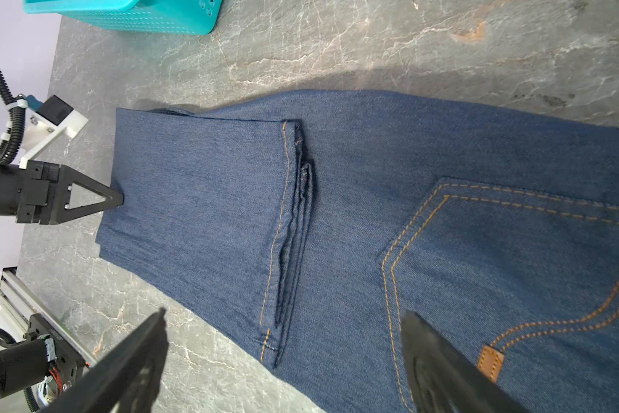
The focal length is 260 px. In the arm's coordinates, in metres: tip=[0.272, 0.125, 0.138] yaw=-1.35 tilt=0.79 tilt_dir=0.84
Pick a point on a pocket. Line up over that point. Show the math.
Pocket: pixel (519, 268)
Where the gripper would land: (356, 273)
Offset right in the image ~ 0.095 m
Offset up in the image ~ 0.012 m
Image right, in the arm's axes = (cos(yaw), sin(yaw)) = (cos(-1.35), sin(-1.35)) = (0.219, -0.976)
Image up, in the arm's axes = (-sin(yaw), cos(yaw)) = (0.976, 0.219)
Move = offset right * image right + offset up * image up = 0.095 * (0.219, -0.976) + 0.012 * (0.976, 0.219) = (0.033, -0.090) m
New position = tip + move = (0.272, 0.125) + (0.033, -0.090) = (0.305, 0.035) m
Length of the move = sqrt(0.033**2 + (-0.090)**2) = 0.096 m
Already lined up (within 0.02 m)? 0.096 >= 0.02, so no
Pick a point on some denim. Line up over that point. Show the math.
Denim: pixel (313, 213)
Where the gripper would land: (356, 273)
Offset right in the image ~ -0.033 m
Offset up in the image ~ 0.044 m
Image right, in the arm's axes = (cos(yaw), sin(yaw)) = (cos(-1.35), sin(-1.35)) = (0.219, -0.976)
Image up, in the arm's axes = (-sin(yaw), cos(yaw)) = (0.976, 0.219)
Move = offset right * image right + offset up * image up = -0.033 * (0.219, -0.976) + 0.044 * (0.976, 0.219) = (0.036, 0.042) m
New position = tip + move = (0.272, 0.125) + (0.036, 0.042) = (0.308, 0.167) m
Length of the move = sqrt(0.036**2 + 0.042**2) = 0.055 m
Already lined up (within 0.02 m)? 0.055 >= 0.02, so no
